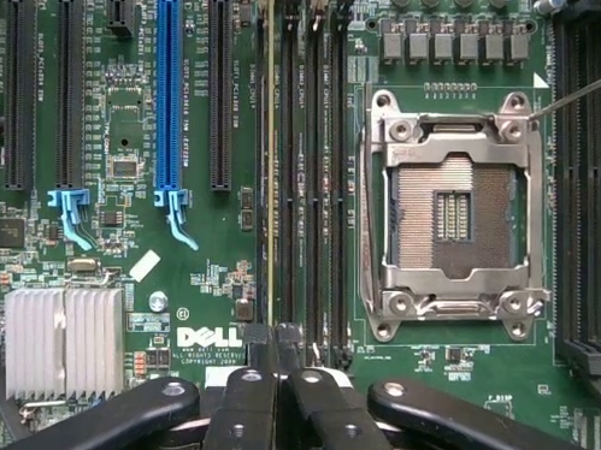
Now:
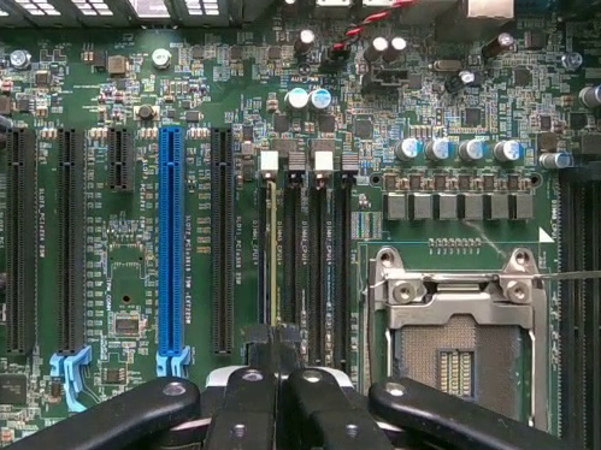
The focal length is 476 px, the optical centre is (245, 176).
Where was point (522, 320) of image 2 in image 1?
[517, 159]
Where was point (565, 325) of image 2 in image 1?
[560, 169]
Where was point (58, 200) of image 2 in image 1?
[57, 42]
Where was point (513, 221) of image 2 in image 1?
[508, 67]
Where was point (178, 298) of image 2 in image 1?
[176, 140]
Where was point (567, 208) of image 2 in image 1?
[562, 50]
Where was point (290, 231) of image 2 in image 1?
[287, 72]
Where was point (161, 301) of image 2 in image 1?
[159, 142]
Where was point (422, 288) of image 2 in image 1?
[418, 128]
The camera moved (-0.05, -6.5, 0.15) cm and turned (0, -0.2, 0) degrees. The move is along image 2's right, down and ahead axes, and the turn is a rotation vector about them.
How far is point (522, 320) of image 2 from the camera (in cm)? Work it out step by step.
Same point in image 1: (517, 159)
Lens distortion: small
Corrected for the turn = (517, 159) rotated by (0, 0.2, 0) degrees = (519, 159)
Disparity in y = 159 - 320 = -161 px
Pixels from centre = 159 - 176 = -17 px
Depth = (focal length × move down - pixels from centre × move ahead) / disparity = (476 × (-6.5) - (-17) × 0.15) / (-161) = (-3094 - (-2.55)) / (-161) = -3091.45 / (-161) = 19.2 cm
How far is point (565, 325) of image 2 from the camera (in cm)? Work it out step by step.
Same point in image 1: (560, 169)
Lens distortion: small
Corrected for the turn = (560, 169) rotated by (0, 0.2, 0) degrees = (562, 169)
Disparity in y = 169 - 325 = -156 px
Pixels from centre = 169 - 176 = -7 px
Depth = (focal length × move down - pixels from centre × move ahead) / disparity = (476 × (-6.5) - (-7) × 0.15) / (-156) = (-3094 - (-1.05)) / (-156) = -3092.95 / (-156) = 19.8 cm
